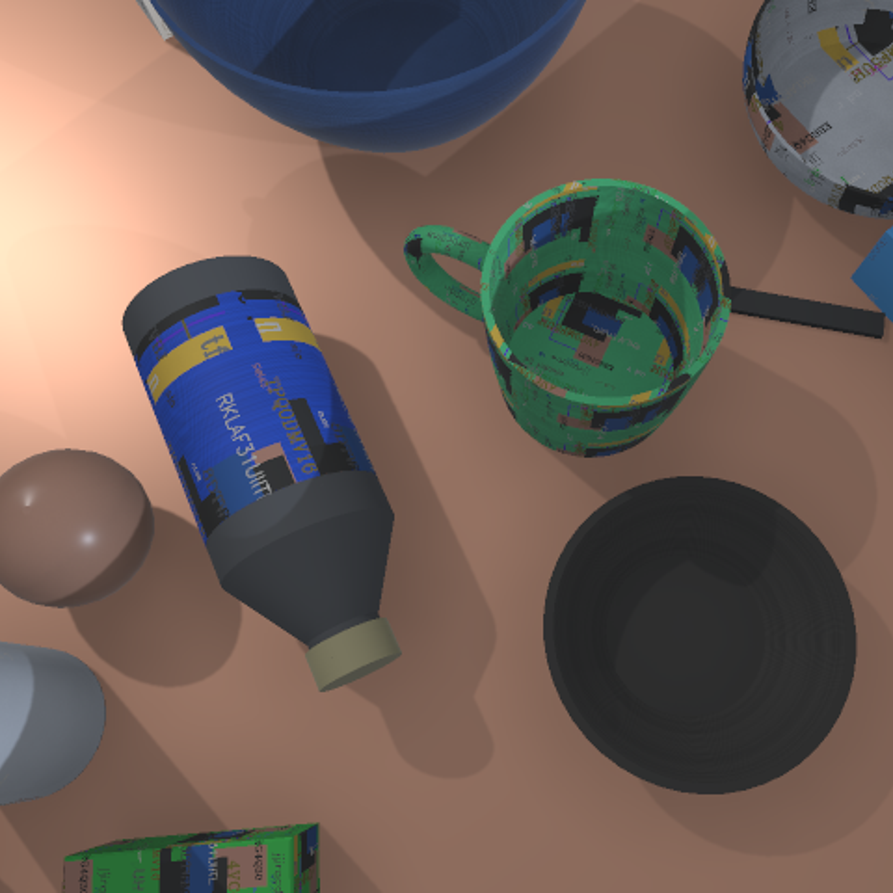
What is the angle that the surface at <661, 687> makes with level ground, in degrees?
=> ~0°
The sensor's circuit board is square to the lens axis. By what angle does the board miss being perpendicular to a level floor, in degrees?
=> ~73°
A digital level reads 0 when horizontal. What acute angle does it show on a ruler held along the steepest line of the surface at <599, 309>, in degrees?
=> ~0°
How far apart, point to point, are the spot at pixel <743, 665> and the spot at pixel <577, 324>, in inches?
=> ~6in
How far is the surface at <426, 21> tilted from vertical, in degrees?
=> ~90°
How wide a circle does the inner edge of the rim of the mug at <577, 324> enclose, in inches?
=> ~3in
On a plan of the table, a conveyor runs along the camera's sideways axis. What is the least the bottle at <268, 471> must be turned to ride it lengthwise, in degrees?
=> ~66°
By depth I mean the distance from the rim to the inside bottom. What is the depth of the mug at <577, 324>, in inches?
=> ~3in
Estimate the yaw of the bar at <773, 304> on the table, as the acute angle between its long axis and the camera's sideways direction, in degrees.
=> ~12°
